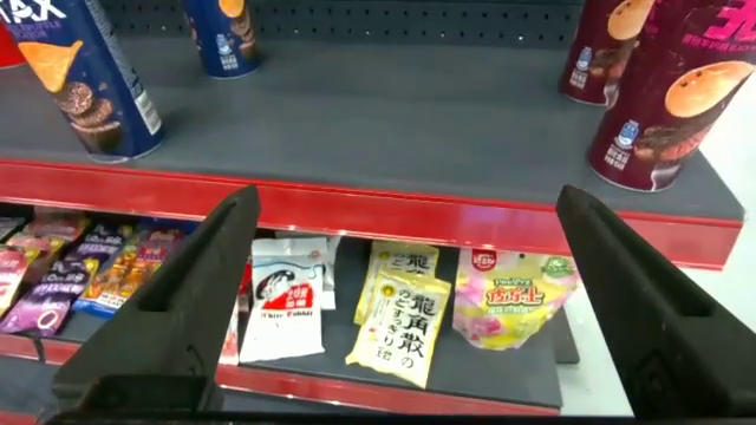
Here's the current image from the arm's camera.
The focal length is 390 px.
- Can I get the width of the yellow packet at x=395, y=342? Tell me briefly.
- About 12.2 centimeters, judging by the image.
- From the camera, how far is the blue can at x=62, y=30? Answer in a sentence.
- The depth is 24.6 centimeters.
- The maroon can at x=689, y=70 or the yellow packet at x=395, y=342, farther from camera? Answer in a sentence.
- The yellow packet lies farther out.
